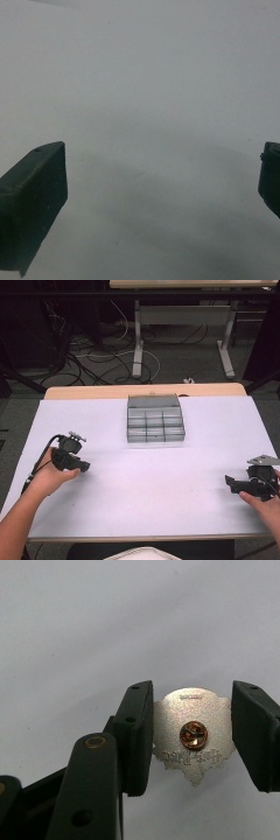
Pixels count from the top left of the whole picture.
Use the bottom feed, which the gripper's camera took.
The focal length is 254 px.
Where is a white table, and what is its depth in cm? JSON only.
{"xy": [46, 630], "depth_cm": 14.9}
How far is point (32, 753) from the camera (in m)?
0.141
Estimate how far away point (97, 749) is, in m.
0.070
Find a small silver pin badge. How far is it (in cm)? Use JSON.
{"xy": [195, 735], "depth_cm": 10.5}
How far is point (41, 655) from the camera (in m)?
0.147
